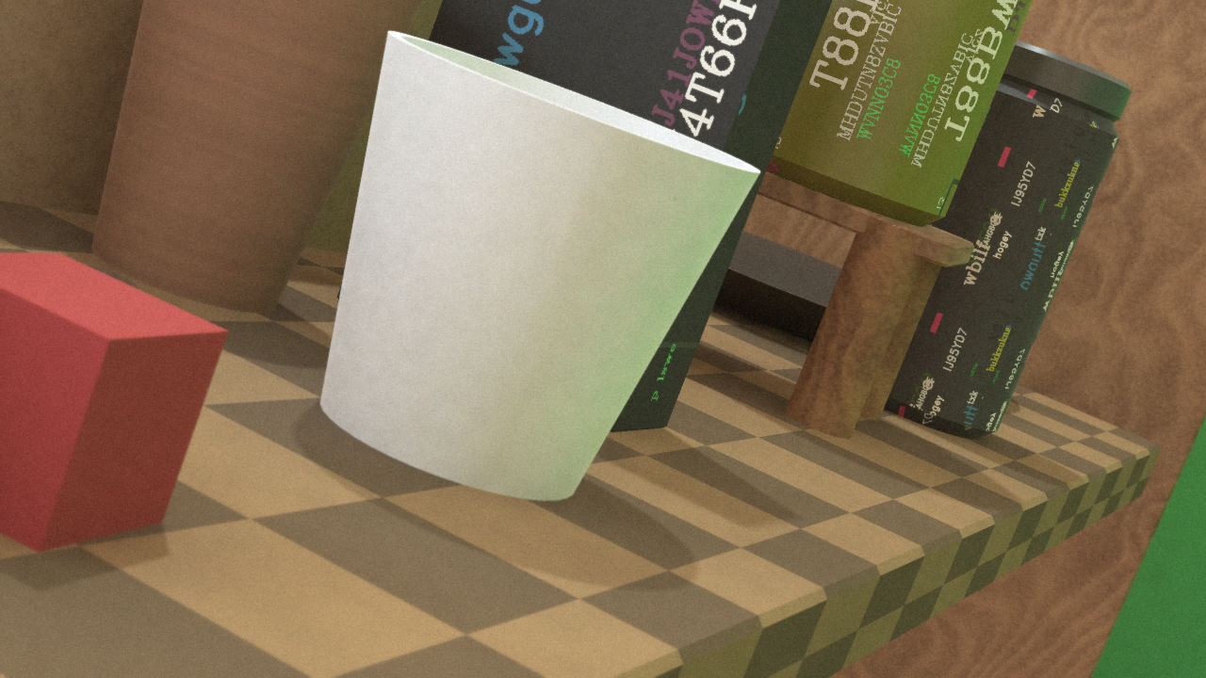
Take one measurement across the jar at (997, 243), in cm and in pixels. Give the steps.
Real size ~ 14.6 cm
Edges: (922, 424), (1074, 61)
Size in pixels = sqrt((1074 - 922)**2 + (424 - 61)**2) = 394 px
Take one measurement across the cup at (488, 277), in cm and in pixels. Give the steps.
Real size ~ 7.0 cm
Edges: (352, 226), (660, 342)
Size in pixels = sqrt((660 - 352)**2 + (342 - 226)**2) = 329 px
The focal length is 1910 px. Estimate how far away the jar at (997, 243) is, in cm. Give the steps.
Distance from the camera = focal length * real size / size in pixels = 1910 * 14.6 / 394 = 70.8 cm
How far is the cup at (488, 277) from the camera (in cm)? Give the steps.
Distance from the camera = focal length * real size / size in pixels = 1910 * 7.0 / 329 = 40.6 cm
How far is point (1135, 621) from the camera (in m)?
3.716
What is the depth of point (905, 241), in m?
0.619
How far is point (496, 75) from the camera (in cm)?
45.2
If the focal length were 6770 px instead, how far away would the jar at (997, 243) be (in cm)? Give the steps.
Distance from the camera = focal length * real size / size in pixels = 6770 * 14.6 / 394 = 250.9 cm
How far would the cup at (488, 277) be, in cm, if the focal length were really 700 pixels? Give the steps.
Distance from the camera = focal length * real size / size in pixels = 700 * 7.0 / 329 = 14.9 cm
